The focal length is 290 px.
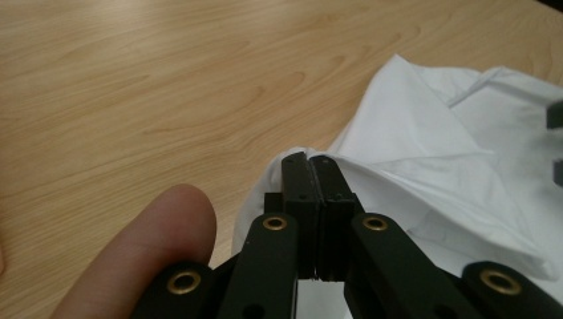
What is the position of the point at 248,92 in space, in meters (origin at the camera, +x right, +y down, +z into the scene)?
(-0.027, -0.055, 0.236)

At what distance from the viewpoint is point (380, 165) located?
199 mm

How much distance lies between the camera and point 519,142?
23.1cm

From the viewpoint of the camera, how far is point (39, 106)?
208 mm

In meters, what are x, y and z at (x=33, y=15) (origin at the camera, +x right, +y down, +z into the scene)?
(-0.234, -0.137, 0.271)

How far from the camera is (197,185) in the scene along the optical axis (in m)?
0.18

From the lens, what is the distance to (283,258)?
60mm

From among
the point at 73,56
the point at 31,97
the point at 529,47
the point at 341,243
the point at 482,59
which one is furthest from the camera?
the point at 529,47

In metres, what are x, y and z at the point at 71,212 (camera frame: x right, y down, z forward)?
(-0.122, 0.030, 0.165)

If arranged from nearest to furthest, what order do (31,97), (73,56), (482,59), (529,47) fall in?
(31,97)
(73,56)
(482,59)
(529,47)

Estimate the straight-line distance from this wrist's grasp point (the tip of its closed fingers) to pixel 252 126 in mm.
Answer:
110

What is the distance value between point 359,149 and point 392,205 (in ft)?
0.15

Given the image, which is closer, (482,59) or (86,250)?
(86,250)

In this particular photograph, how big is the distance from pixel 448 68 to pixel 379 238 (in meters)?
0.27

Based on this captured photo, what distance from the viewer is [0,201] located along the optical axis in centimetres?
16.5

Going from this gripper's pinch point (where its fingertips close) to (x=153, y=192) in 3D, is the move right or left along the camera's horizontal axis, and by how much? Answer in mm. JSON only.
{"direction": "left", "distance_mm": 88}

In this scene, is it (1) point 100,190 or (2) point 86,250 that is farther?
(1) point 100,190

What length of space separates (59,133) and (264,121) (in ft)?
0.47

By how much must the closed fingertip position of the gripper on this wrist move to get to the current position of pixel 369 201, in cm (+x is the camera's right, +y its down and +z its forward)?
(4.8, 2.0, 7.6)

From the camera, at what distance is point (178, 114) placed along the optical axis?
0.705 ft

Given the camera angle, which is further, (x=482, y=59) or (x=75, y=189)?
(x=482, y=59)

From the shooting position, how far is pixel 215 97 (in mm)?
229

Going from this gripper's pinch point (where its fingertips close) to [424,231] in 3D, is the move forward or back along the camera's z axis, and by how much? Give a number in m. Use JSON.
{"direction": "forward", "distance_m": 0.069}

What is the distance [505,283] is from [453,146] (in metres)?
0.18

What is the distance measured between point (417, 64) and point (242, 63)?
0.557ft

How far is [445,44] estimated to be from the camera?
30.6 cm

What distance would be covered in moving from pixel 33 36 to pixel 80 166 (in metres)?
0.16
